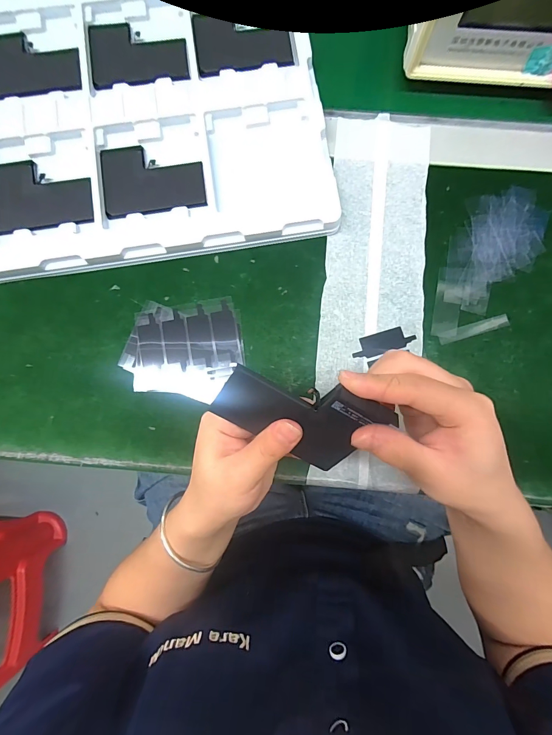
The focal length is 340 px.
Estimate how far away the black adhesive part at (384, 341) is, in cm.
29.7
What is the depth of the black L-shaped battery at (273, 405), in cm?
19.7
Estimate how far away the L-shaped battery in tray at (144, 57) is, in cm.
32.4
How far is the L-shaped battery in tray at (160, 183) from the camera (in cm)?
30.4
